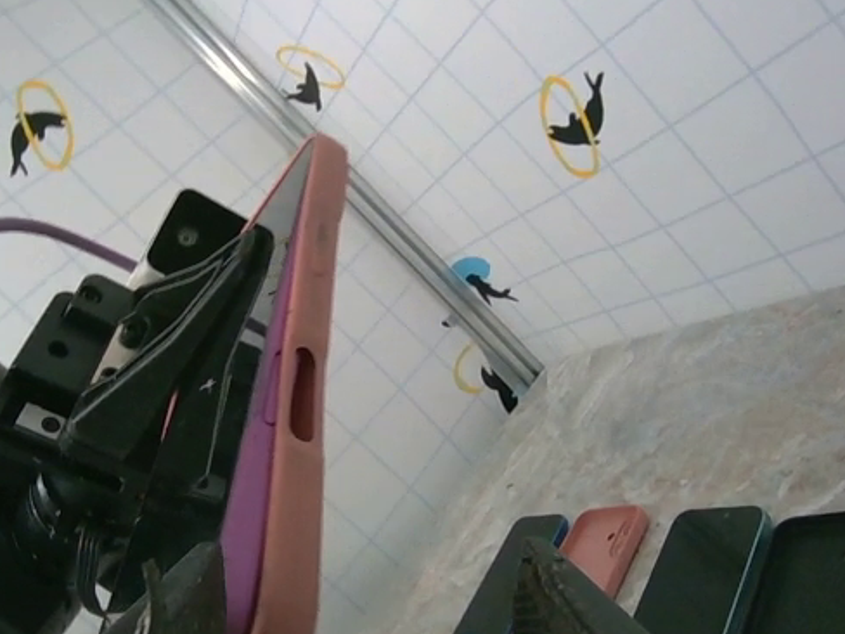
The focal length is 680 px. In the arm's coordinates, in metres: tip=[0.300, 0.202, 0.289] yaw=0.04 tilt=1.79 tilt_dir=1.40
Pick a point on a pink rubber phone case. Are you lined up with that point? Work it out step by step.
Pink rubber phone case: at (288, 484)
Going straight down, the gripper lands: below the picture
Gap right in the picture: about -0.007 m
Gap up in the picture: about 0.022 m
Picture right, in the arm's axes = (cos(yaw), sin(yaw)) = (cos(0.04), sin(0.04)) = (0.999, 0.040)
Picture up, in the arm's axes = (-sin(yaw), cos(yaw)) = (-0.040, 0.999)
Move = gap right * picture right + gap up * picture up = -0.007 * (0.999, 0.040) + 0.022 * (-0.040, 0.999) = (-0.008, 0.022) m
New position = tip + move = (0.300, 0.202) + (-0.008, 0.022) = (0.292, 0.224) m
Length of the move = sqrt((-0.008)^2 + 0.022^2) = 0.023 m
Lined up (within 0.02 m)? 0.023 >= 0.02, so no
